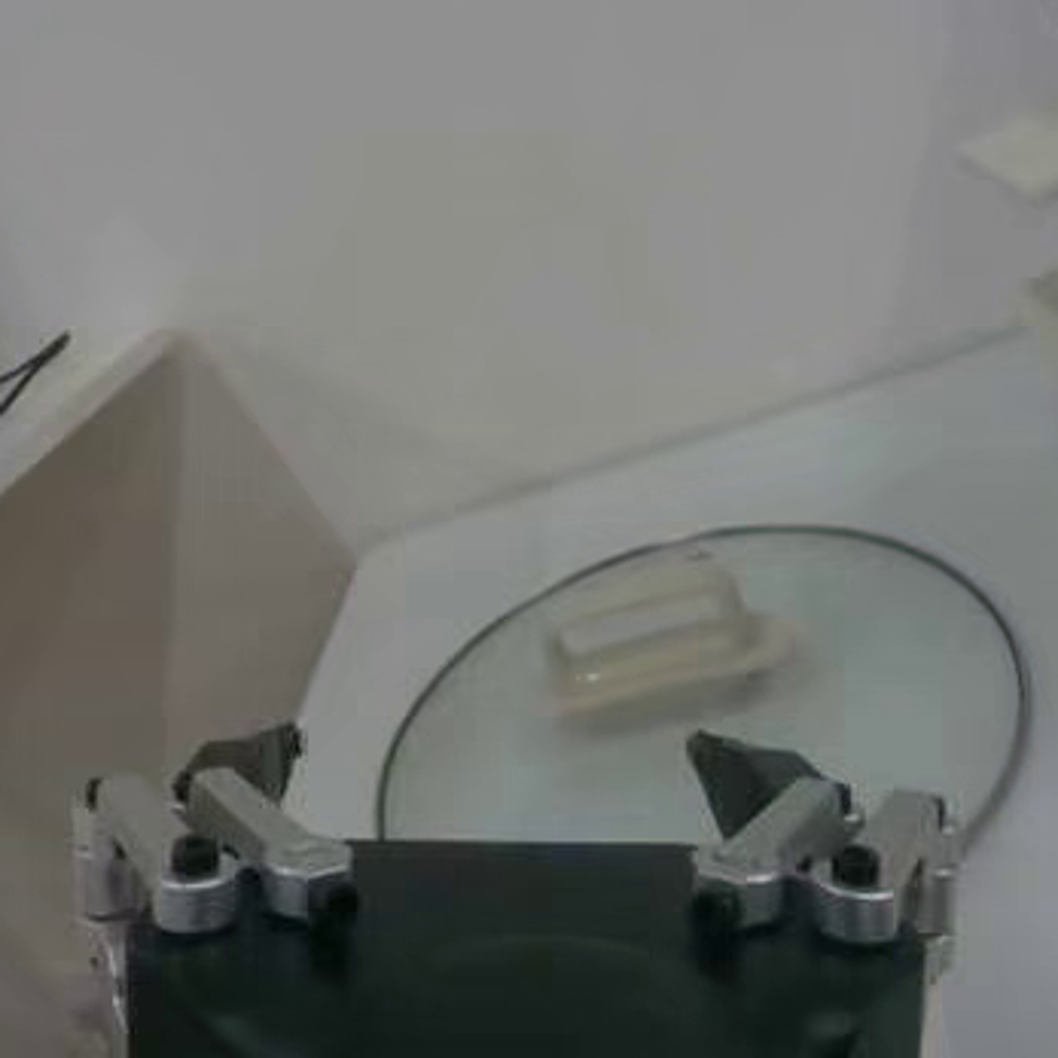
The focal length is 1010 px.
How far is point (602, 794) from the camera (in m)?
0.422
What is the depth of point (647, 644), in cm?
42.6
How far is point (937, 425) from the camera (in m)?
0.560
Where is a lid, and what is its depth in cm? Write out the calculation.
Location: (565, 721)
Opposite edges: (428, 686), (1025, 686)
Apparent size = 1025 − 428 = 597 px
True size ≈ 28.0 cm
Distance from the camera = focal length × true size / apparent size = 1010 × 28.0 / 597 = 47.4 cm
